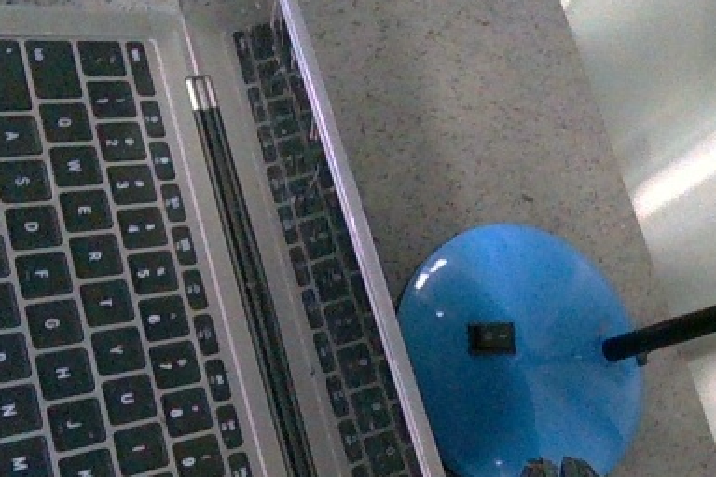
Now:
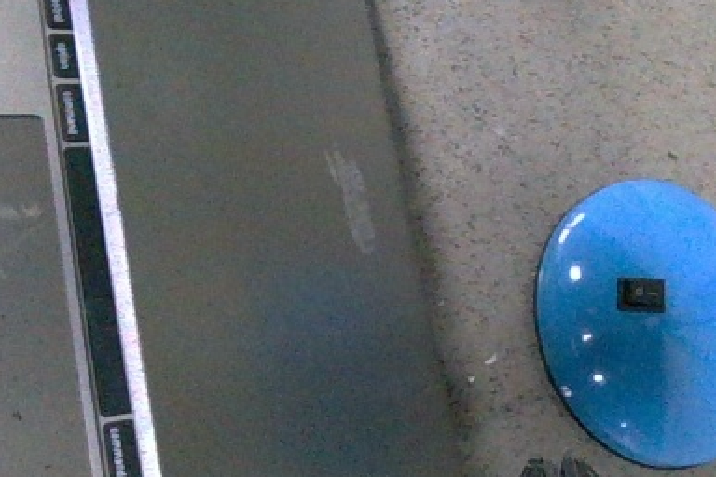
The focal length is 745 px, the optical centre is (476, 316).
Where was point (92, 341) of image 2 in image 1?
out of view
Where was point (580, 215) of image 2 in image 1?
[433, 265]
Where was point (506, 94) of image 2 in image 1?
[355, 152]
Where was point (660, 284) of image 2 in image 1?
[510, 326]
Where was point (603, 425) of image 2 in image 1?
[472, 470]
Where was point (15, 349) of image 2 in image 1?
out of view
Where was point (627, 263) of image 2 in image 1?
[481, 308]
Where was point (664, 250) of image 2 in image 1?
[518, 292]
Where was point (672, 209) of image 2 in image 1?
[525, 251]
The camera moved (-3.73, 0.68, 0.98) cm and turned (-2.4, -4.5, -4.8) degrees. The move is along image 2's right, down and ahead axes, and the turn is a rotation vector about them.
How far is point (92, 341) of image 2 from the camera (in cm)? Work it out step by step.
Match in image 1: out of view, so can't triangulate
Estimated depth ≈ 24.3 cm
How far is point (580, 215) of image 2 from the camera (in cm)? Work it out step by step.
Match in image 1: (433, 265)
Lens distortion: small
Corrected for the turn = (433, 265) rotated by (2.4, 4.5, 4.8) degrees = (497, 233)
Disparity in x = 497 − 580 = -83 px
Pixels from centre = 497 − 476 = 21 px
Depth = (focal length × move right − pixels from centre × move ahead) / disparity = (745 × (-3.73) − 21 × 0.98) / (-83) = (-2778.85 − 20.58) / (-83) = -2799.43 / (-83) = 33.7 cm
